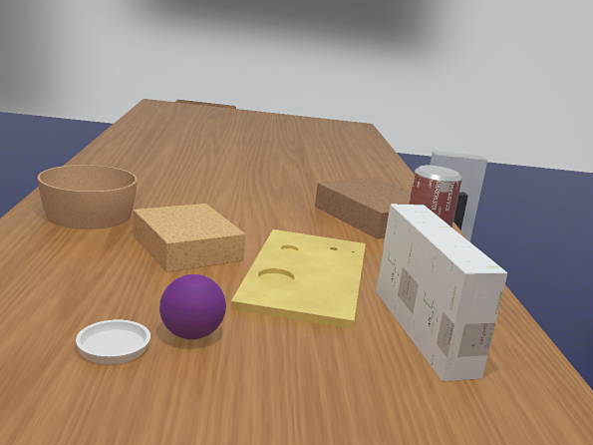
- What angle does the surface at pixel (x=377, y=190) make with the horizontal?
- 0 deg
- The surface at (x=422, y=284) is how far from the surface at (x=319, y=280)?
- 13.8 centimeters
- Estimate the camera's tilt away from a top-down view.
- 70 deg
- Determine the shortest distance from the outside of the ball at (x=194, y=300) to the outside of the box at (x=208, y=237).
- 10.3 centimeters
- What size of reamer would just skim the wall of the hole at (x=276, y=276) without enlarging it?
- 4.0 centimeters
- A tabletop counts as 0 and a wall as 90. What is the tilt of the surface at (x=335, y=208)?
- 90 deg
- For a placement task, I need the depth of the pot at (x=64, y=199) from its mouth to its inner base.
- 4.6 centimeters
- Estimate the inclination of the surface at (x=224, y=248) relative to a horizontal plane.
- 90 deg
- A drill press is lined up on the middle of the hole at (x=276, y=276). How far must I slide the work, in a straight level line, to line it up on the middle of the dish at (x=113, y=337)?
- 19.7 centimeters
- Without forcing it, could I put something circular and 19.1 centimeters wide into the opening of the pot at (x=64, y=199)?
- No
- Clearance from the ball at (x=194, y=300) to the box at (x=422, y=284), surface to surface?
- 17.6 centimeters
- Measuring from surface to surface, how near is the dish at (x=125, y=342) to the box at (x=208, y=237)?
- 12.3 centimeters
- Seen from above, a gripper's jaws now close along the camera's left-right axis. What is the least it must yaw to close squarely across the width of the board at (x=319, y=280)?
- 7 deg
